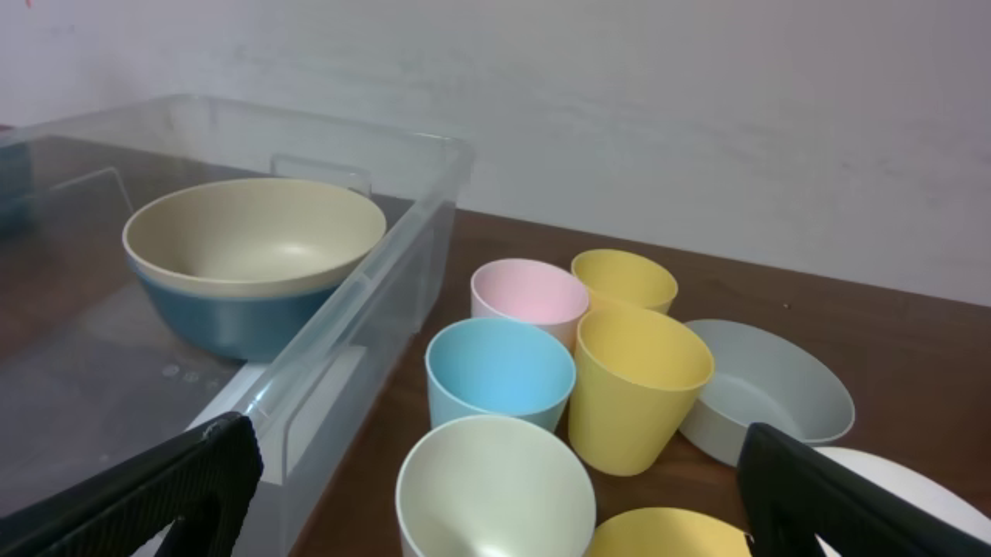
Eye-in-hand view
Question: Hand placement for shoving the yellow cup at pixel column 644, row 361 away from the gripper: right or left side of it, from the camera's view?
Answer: left

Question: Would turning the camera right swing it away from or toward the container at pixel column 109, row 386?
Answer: away from

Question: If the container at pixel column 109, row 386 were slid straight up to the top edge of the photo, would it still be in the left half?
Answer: yes

